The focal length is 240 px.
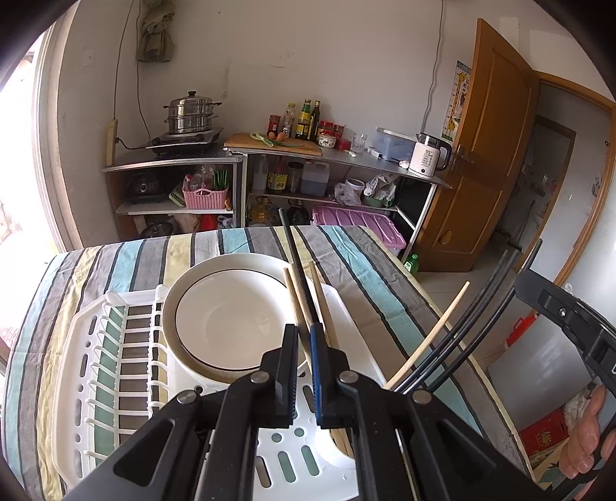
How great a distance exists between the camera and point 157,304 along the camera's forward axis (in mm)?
268

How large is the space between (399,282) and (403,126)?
1404mm

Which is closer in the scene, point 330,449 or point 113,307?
point 330,449

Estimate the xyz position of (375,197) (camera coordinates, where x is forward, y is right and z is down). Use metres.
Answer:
(1.449, 0.461, -0.467)

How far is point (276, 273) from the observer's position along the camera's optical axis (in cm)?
25.2

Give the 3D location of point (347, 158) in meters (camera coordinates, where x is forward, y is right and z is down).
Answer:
(1.048, 0.203, -0.538)

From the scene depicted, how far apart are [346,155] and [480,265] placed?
1.907m

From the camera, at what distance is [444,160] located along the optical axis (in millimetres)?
1031

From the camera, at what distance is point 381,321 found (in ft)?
1.066

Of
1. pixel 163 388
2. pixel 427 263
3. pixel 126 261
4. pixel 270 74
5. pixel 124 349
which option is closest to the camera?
pixel 163 388

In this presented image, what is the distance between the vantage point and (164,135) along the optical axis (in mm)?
859

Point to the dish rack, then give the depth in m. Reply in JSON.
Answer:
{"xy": [112, 355], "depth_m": 0.195}

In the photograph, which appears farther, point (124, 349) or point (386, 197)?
point (386, 197)

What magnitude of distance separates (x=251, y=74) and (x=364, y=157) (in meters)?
0.831

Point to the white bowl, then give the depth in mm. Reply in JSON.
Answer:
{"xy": [227, 308], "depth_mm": 235}

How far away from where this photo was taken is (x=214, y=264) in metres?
0.245

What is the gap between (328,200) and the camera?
4.622 feet

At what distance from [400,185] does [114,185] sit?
1741 millimetres

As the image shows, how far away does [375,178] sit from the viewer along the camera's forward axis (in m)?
1.317
